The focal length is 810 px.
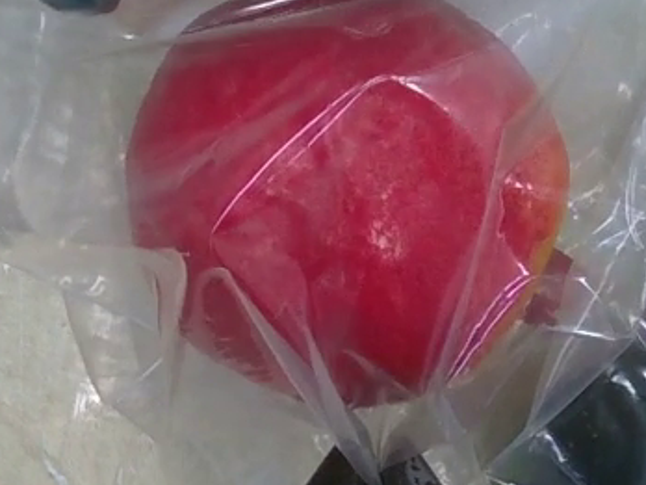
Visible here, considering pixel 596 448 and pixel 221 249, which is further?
pixel 596 448

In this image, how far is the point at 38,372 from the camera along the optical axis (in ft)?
0.629

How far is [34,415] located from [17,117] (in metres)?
0.068

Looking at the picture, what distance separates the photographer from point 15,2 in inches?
7.21

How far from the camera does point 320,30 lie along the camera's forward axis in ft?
0.433

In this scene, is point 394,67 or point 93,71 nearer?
point 394,67

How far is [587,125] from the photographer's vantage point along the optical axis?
0.172 metres

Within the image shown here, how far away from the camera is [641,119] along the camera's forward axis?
174mm

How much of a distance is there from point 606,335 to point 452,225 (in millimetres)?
65

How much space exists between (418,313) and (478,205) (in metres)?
0.020

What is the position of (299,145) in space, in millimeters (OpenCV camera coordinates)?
(-3, -15, 126)

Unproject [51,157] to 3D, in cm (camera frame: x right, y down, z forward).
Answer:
(-6.0, -1.9, 18.5)

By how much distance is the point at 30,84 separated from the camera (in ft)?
0.605

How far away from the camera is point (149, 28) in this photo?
18.2 cm

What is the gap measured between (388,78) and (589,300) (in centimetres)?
7.3

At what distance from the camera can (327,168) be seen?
0.411 feet

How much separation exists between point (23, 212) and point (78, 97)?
2.9cm

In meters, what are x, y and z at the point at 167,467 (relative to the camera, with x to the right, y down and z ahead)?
(-0.036, 0.053, 0.192)

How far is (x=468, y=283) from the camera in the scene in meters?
0.130

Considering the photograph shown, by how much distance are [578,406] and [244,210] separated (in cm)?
9.5

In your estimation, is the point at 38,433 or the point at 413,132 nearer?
the point at 413,132
